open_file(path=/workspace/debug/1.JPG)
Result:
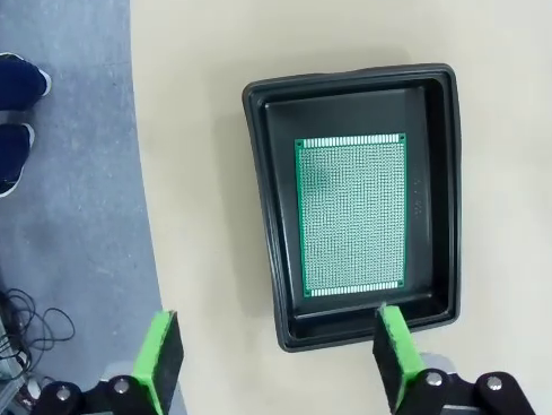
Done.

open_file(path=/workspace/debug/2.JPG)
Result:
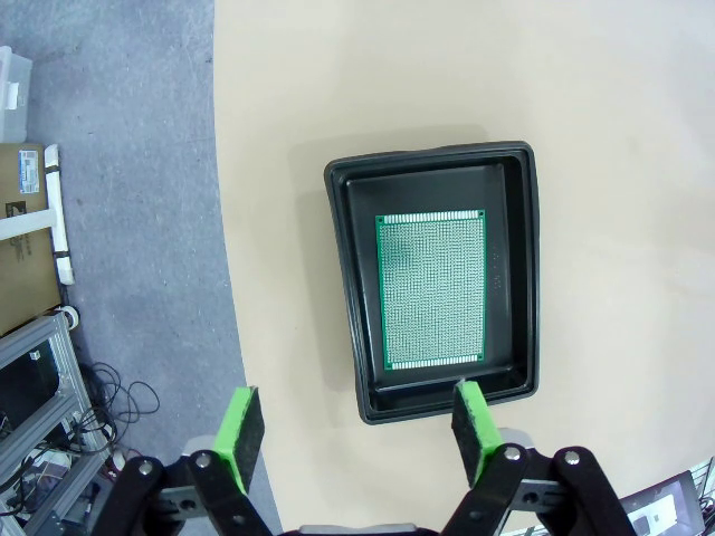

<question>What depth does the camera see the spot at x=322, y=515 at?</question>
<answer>35.0 cm</answer>
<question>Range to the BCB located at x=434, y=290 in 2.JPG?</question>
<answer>29.1 cm</answer>
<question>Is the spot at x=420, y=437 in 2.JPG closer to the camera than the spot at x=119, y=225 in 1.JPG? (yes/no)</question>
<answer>yes</answer>
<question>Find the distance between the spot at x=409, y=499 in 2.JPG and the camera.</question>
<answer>34.7 cm</answer>
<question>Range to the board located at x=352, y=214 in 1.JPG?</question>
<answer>28.9 cm</answer>
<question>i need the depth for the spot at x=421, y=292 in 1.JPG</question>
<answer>30.7 cm</answer>
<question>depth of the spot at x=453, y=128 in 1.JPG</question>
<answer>24.7 cm</answer>
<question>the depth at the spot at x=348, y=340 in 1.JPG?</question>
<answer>29.0 cm</answer>
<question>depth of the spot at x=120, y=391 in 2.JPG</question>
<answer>127.0 cm</answer>
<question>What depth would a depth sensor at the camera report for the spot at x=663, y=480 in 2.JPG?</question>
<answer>36.9 cm</answer>
